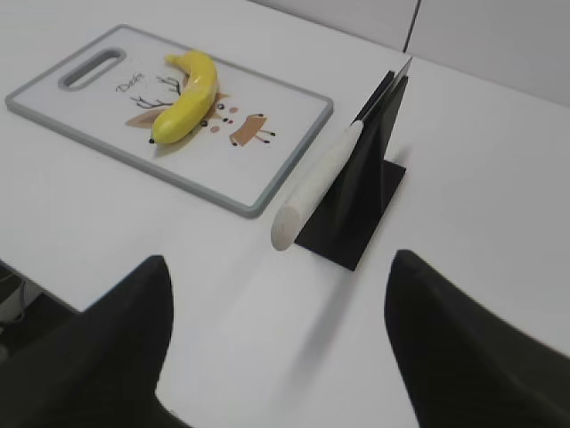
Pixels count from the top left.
The estimated depth of the banana @ (179, 119) from the camera is 50.0 cm.
Relative to the end effector, the banana @ (179, 119) falls on the left.
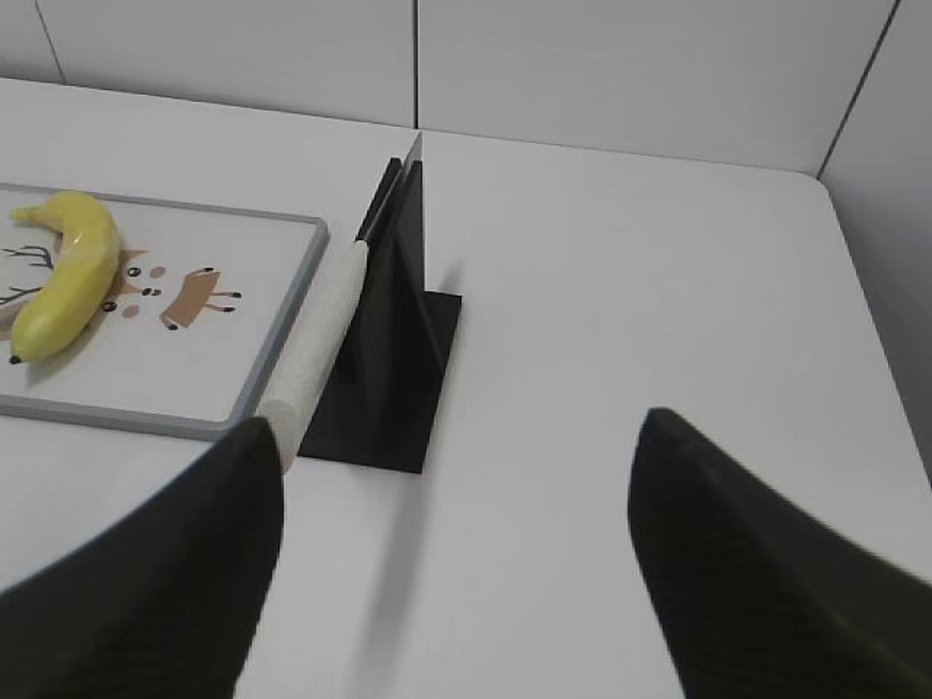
The estimated depth of the pale speckled handle @ (318, 331) from the camera is 30.7 cm.
Relative to the end effector, the banana @ (53, 319) falls on the left.
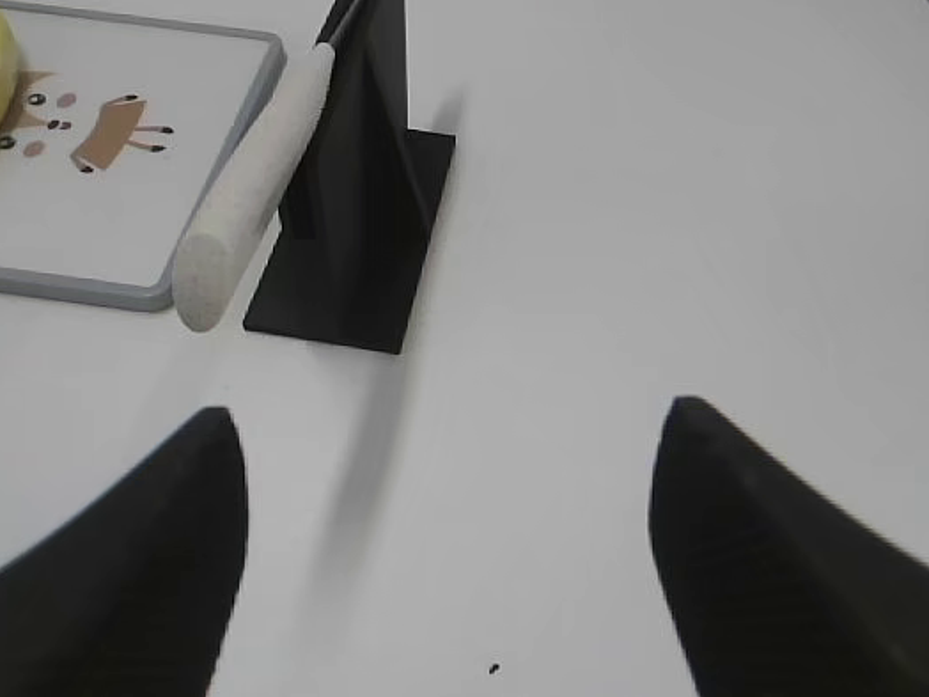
The estimated depth of the pale speckled handle @ (222, 236) from the camera is 26.0 cm.
Relative to the end effector, the pale speckled handle @ (222, 236) falls on the left.
